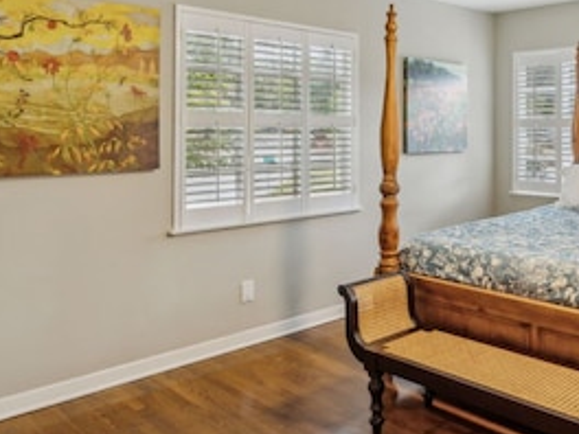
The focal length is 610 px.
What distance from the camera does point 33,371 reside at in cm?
358

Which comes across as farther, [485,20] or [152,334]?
[485,20]

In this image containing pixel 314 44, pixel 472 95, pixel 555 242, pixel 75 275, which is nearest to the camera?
pixel 555 242

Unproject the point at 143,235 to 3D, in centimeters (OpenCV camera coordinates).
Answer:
(-78, 8, 384)

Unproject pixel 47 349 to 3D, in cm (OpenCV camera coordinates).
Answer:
(-116, 64, 361)

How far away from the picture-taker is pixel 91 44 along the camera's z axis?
3.49 m

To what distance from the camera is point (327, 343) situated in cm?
417

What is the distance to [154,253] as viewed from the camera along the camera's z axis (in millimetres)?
3886

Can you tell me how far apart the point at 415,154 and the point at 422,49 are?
2.98 feet

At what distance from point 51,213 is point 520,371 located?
2.49 meters

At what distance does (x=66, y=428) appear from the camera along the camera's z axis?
3340 mm

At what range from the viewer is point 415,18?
16.0 ft

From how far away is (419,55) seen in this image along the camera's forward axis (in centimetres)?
493

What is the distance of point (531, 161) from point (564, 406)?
3.62 metres

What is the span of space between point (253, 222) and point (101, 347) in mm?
1091

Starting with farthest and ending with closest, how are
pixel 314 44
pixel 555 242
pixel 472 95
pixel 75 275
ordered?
pixel 472 95 > pixel 314 44 > pixel 75 275 > pixel 555 242

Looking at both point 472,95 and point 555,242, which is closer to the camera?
point 555,242

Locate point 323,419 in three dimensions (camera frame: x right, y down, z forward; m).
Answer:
(0.20, 0.96, 3.12)

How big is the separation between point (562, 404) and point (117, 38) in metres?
2.91

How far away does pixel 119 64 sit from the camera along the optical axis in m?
3.59

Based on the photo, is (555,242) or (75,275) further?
(75,275)

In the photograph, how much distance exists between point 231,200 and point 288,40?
116cm

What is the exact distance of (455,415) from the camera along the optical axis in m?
3.00
